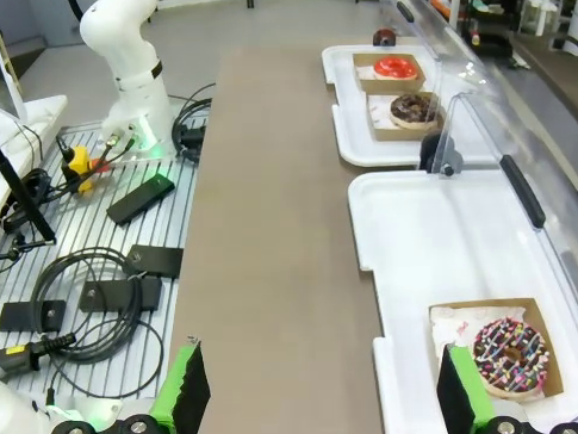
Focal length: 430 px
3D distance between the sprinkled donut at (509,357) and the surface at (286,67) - 79.8 centimetres
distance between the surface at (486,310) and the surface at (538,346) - 7.8 centimetres
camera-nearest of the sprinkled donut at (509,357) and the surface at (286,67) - The sprinkled donut at (509,357)
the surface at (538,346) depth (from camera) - 41.2 centimetres
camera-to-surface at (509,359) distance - 40.6 centimetres
